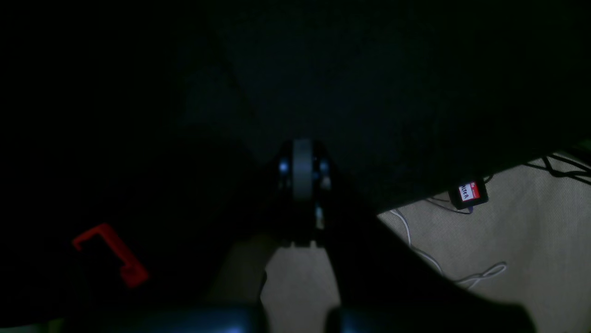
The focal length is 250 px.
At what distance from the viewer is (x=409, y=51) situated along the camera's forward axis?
123 millimetres

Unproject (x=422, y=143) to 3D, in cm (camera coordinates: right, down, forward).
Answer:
(6.7, -1.4, 13.8)

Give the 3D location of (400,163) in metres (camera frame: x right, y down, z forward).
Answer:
(0.057, -0.003, 0.143)

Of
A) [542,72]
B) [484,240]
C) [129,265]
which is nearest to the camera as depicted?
[542,72]

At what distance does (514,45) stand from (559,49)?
0.02 meters

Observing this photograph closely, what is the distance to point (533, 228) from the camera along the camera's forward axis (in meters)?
0.82

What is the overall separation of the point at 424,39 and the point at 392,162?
0.06m

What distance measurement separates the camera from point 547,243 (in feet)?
2.72

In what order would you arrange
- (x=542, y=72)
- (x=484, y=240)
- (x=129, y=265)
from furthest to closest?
1. (x=484, y=240)
2. (x=129, y=265)
3. (x=542, y=72)

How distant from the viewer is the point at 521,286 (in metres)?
0.89

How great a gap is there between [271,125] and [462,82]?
0.10 m

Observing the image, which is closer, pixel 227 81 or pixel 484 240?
pixel 227 81

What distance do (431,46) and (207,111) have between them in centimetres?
12.2

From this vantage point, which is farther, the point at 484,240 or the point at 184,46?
the point at 484,240

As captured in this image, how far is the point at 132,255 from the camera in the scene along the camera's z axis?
0.18 m

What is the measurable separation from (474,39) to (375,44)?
0.151ft

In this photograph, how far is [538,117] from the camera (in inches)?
5.01

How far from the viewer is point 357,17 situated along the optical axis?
121mm

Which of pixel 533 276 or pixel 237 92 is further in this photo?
pixel 533 276

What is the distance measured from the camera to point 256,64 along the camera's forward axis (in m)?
0.13

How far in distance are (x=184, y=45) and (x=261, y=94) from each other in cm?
4.8

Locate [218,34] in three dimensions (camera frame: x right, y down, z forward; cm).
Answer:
(-4.3, -7.0, 13.0)

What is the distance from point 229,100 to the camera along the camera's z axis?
0.14m
